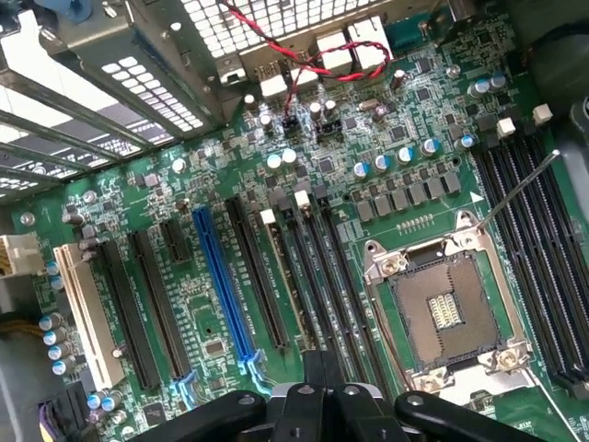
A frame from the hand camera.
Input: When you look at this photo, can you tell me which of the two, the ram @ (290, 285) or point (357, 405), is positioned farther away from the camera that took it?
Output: the ram @ (290, 285)
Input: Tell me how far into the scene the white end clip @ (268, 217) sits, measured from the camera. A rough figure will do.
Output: 8 in
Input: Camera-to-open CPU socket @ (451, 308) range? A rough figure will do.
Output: 8 in
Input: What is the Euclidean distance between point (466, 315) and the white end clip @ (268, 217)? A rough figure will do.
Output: 5 in
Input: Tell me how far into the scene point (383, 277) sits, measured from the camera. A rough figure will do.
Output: 8 in
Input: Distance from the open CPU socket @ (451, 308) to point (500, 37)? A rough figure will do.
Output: 6 in
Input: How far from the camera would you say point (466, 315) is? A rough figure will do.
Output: 8 in
